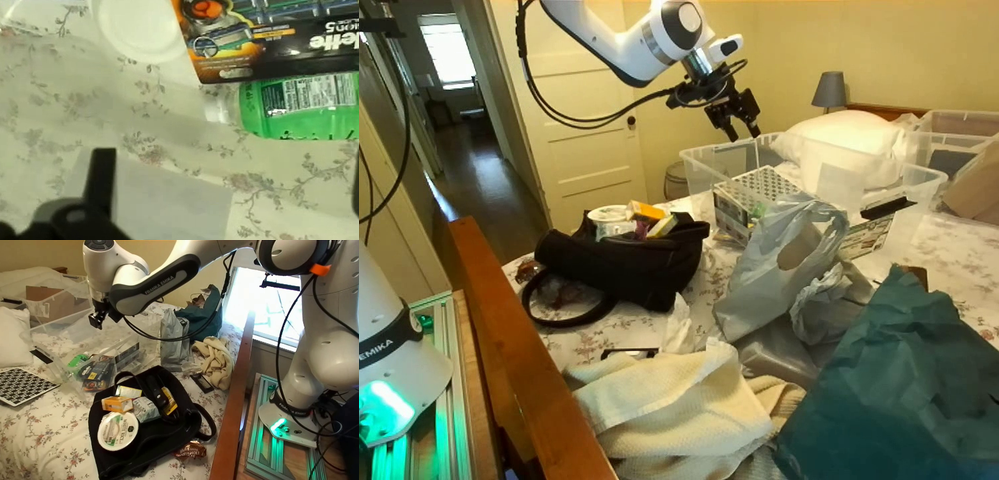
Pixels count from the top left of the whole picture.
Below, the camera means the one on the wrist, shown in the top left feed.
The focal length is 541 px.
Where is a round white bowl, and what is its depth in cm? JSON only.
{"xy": [137, 7], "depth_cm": 50.2}
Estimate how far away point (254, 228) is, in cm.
70.8
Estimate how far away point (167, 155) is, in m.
0.67
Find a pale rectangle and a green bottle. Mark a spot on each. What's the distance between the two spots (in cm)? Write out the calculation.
Pale rectangle: at (174, 222), depth ≈ 53.0 cm
Green bottle: at (335, 104), depth ≈ 47.9 cm
Difference in the image plane ≈ 18.1 cm
Depth difference = 53.0 - 47.9 = 5.1 cm
Distance = sqrt(difference in the image plane^2 + depth difference^2) = sqrt(18.1^2 + 5.1^2) = 18.8 cm
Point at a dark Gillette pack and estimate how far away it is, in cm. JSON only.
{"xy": [299, 16], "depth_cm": 44.4}
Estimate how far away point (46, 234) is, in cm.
11.7
